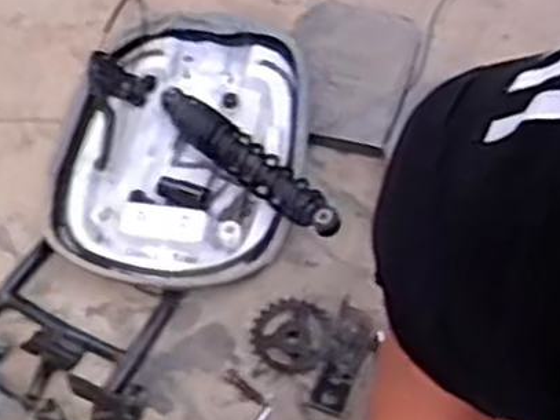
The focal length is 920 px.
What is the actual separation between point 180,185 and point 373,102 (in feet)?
0.806

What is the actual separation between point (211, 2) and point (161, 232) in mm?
379

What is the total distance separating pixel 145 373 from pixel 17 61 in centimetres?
45.9

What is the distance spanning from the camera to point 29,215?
1.055 meters

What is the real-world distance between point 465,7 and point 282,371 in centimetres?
55.8

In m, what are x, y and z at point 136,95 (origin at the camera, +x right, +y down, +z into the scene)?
(-0.164, -0.131, 1.072)

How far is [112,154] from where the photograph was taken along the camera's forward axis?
1.031 metres

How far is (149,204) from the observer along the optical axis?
992mm

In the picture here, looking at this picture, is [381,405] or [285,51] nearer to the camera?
[381,405]

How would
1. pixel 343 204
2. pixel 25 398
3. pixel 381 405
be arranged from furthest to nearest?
pixel 343 204 → pixel 25 398 → pixel 381 405

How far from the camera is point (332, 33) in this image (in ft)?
3.614

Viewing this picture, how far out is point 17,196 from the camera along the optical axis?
1.071m

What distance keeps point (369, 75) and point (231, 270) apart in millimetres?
300

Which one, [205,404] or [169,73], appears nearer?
[205,404]

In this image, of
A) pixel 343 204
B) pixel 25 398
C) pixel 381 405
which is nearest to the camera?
pixel 381 405

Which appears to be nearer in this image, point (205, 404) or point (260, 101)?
point (205, 404)

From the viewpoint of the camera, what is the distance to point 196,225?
3.206 ft

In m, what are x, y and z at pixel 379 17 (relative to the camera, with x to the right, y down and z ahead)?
(0.120, -0.233, 1.112)

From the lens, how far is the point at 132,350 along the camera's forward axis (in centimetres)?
94.8

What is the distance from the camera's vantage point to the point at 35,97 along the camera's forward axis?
113.3 centimetres

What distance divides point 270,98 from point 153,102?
0.135 metres

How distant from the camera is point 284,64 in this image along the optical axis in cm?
109.4

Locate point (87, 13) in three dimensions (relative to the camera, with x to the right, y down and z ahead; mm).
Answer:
(-247, -253, 1200)
